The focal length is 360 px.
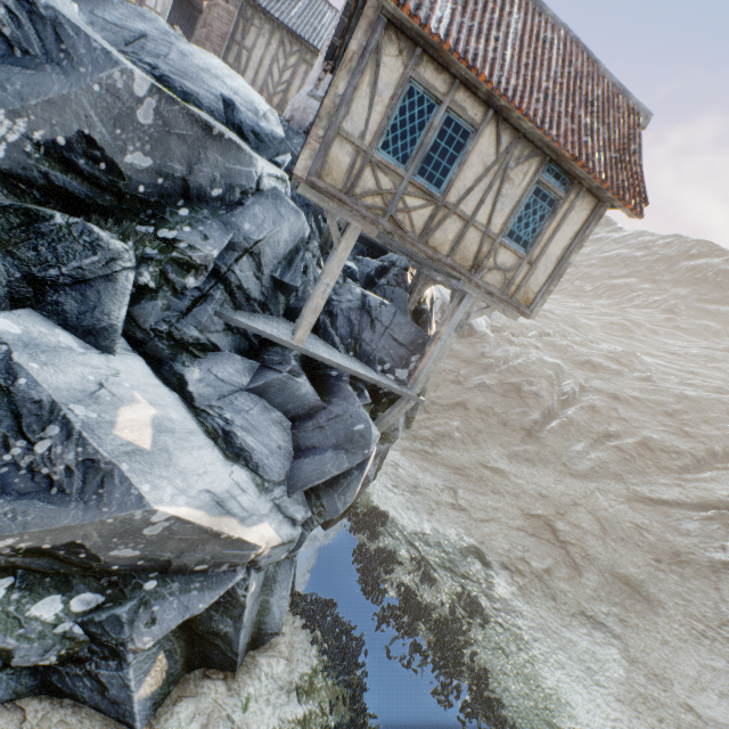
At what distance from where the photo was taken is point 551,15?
8.35 metres

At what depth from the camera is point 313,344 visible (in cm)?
880

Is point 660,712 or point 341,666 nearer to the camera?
point 341,666

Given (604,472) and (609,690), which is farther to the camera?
(604,472)

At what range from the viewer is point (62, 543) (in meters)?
4.71

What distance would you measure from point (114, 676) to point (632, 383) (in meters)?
42.6

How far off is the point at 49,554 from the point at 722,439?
39.8m

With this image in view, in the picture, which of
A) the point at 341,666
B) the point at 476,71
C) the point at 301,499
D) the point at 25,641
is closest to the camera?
the point at 25,641

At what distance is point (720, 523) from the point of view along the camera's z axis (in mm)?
19672

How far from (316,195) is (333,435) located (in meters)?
5.17

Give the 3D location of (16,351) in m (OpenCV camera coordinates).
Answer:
(-3.94, -0.15, 4.12)

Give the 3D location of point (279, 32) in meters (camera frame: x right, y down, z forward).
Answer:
(-3.56, -13.92, 15.28)

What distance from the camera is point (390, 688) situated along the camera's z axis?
9.49 m

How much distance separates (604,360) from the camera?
39781 millimetres

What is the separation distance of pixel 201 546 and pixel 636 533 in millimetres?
22343

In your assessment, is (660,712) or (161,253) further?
(660,712)

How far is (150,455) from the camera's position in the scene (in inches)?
207

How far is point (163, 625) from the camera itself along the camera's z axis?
5.94 meters

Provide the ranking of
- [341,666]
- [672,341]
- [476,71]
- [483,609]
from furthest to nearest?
[672,341], [483,609], [341,666], [476,71]

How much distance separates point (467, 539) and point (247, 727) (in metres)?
11.8

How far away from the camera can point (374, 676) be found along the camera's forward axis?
31.5ft

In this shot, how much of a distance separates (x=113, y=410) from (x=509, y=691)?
43.5ft

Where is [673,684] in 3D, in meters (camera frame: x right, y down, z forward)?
(10.85, 11.21, 12.79)
